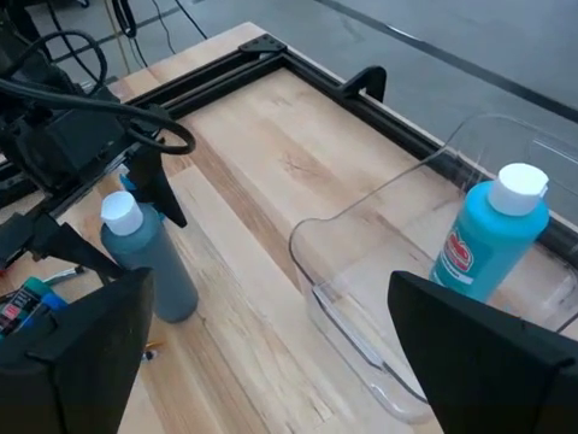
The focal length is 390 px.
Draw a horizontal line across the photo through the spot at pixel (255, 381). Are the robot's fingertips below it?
no
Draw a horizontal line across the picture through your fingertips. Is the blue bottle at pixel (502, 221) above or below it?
above
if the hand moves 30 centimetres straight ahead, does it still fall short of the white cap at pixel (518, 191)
no
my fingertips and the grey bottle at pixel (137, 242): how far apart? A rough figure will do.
21 centimetres
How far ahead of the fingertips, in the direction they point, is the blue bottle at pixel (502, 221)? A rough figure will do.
14 centimetres
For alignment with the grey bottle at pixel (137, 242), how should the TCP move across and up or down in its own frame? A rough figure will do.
9 centimetres left, 7 centimetres down
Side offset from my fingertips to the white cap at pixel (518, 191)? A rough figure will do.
16 centimetres right
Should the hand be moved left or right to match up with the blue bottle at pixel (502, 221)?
right
